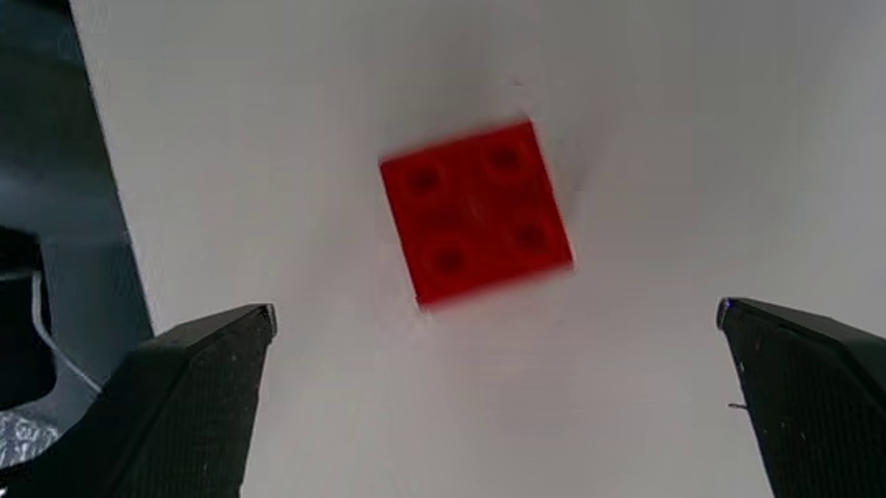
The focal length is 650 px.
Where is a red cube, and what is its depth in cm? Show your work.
Position in the image: (474, 213)
Endpoints: (400, 235), (554, 189)
Size in pixels = sqrt((554 - 400)**2 + (235 - 189)**2) = 161 px
Physical size ~ 3.1 cm
Distance = focal length * physical size / size in pixels = 650 * 3.1 / 161 = 12.5 cm
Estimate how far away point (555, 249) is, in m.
0.124
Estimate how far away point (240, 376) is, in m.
0.090
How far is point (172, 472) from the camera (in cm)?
6.8
